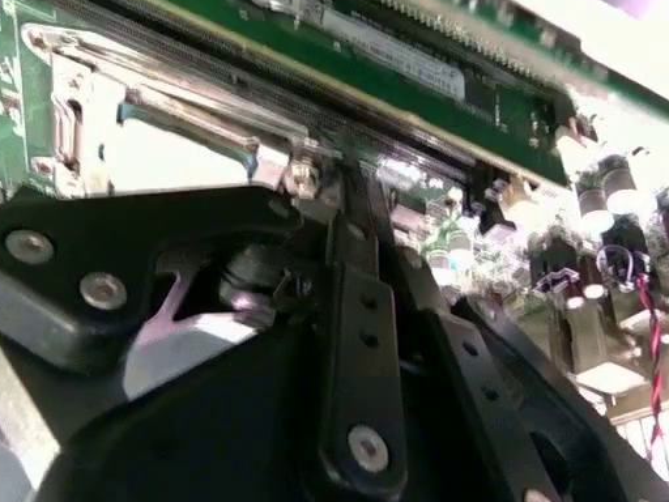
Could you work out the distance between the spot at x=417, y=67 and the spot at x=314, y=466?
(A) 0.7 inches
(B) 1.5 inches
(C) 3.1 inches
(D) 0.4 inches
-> (C)
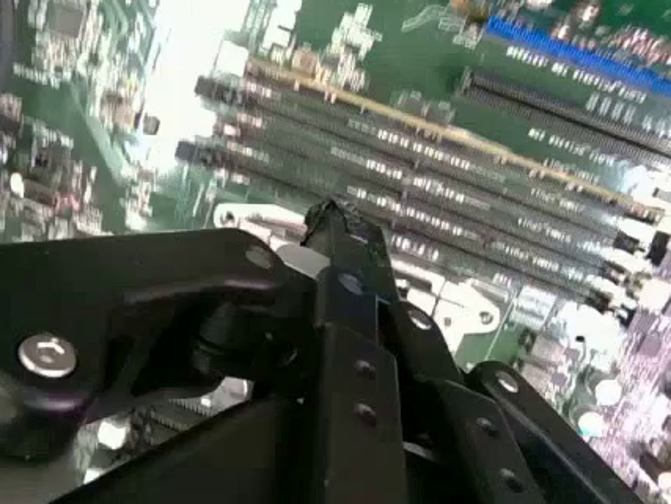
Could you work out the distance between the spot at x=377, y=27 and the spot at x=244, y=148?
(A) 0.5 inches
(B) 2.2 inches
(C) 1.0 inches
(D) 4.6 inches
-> (B)
